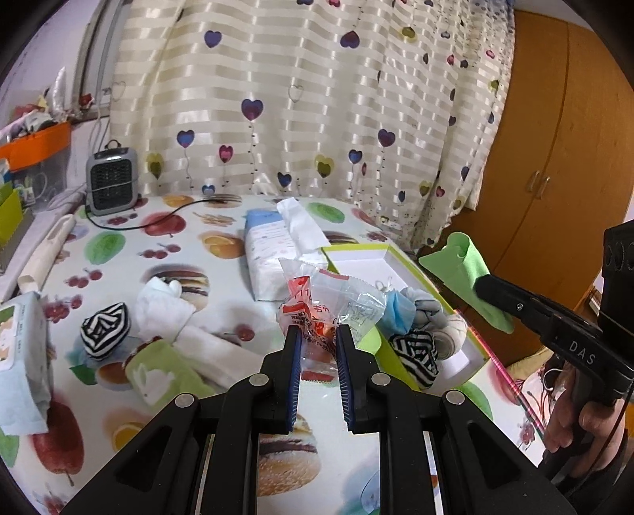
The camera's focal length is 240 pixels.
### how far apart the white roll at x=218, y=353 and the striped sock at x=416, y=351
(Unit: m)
0.219 meters.

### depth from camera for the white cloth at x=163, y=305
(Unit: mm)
212 millimeters.

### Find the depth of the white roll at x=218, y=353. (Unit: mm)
208 millimeters.

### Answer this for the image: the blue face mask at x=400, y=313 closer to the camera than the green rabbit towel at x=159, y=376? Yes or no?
No.

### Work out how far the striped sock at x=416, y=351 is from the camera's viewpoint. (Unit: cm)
26.2 centimeters.

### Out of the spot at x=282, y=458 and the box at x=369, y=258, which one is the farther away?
The box at x=369, y=258.

